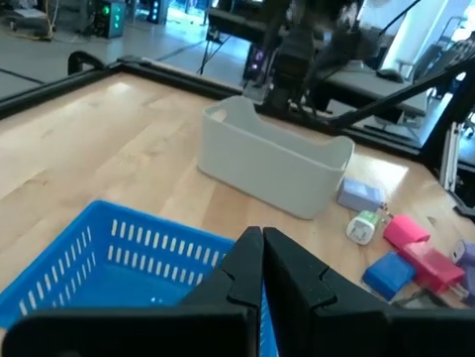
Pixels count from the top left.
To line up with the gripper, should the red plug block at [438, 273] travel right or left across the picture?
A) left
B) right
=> A
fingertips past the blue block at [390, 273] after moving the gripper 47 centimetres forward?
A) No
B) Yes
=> B
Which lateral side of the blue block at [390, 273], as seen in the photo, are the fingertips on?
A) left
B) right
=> A
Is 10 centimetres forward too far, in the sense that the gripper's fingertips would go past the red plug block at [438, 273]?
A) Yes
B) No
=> B
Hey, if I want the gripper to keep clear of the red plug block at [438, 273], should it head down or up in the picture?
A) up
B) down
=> A
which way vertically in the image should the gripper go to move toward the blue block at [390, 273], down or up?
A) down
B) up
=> A
